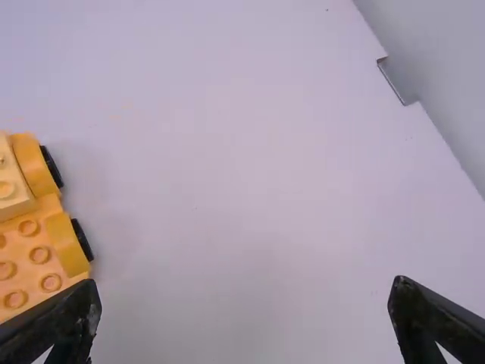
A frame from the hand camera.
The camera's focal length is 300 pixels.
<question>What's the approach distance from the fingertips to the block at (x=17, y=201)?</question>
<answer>5.5cm</answer>
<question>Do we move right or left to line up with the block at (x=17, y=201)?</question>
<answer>left</answer>
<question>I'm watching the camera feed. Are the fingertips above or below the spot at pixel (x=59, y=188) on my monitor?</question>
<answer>below</answer>
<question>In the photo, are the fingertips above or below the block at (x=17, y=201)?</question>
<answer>below</answer>
